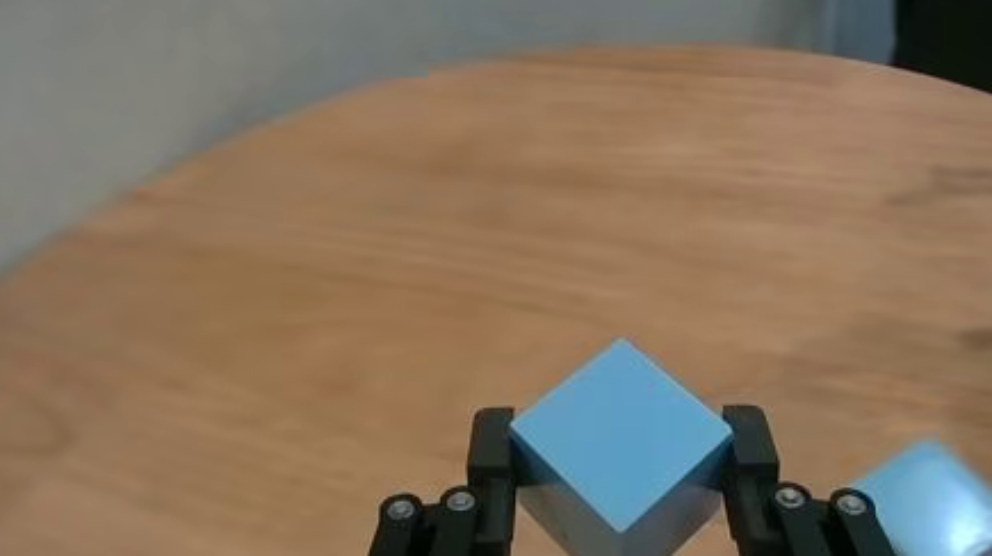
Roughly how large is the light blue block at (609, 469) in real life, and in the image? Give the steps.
True size ≈ 3.7 cm
Opposite edges: (550, 529), (687, 393)
Size in the image = sqrt((687 - 550)^2 + (529 - 393)^2) = 193 px
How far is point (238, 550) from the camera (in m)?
0.290
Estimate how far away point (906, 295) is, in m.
0.350
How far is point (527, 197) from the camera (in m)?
0.427
